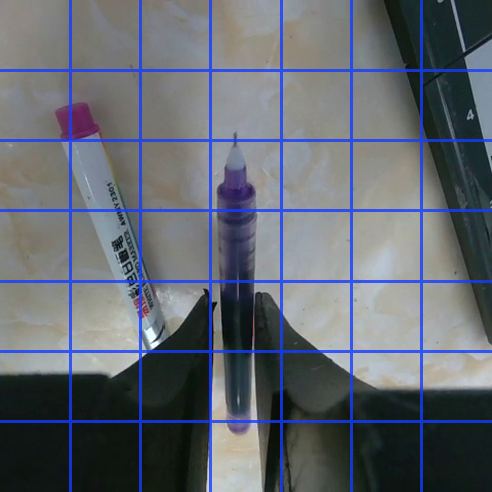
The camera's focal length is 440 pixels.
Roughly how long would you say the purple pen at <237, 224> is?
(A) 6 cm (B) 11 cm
(B)
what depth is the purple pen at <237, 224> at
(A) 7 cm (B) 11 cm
(B)
